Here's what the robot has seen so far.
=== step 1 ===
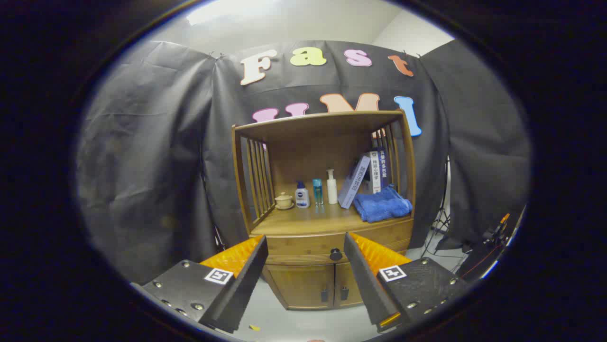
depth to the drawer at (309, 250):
0.432m
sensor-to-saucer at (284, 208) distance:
0.697m
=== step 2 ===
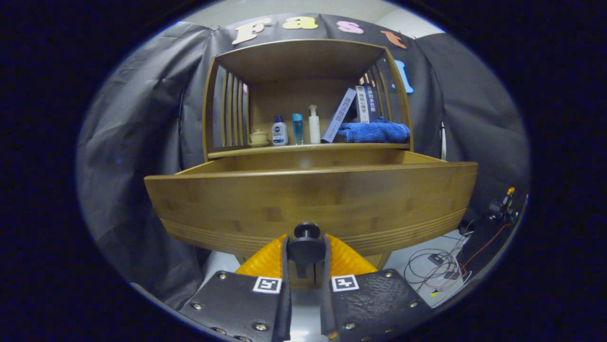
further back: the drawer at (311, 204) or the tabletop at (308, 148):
The tabletop
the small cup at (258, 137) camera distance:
0.583m
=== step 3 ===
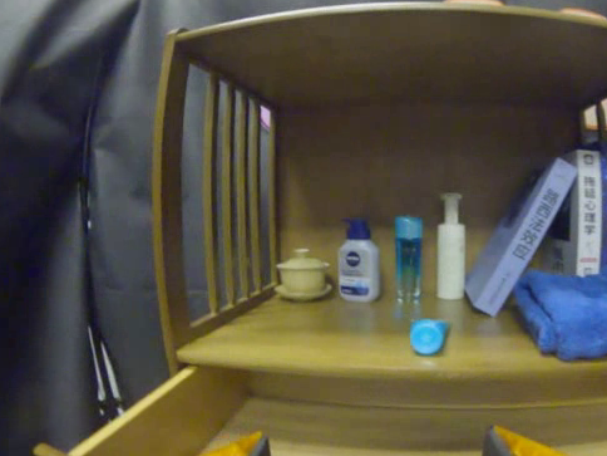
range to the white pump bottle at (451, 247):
0.595m
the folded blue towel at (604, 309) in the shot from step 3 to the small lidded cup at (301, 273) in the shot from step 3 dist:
0.426m
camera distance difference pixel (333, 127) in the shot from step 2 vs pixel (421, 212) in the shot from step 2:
0.356m
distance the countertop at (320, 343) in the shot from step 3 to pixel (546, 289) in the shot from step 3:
0.248m
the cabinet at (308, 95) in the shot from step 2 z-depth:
0.623m
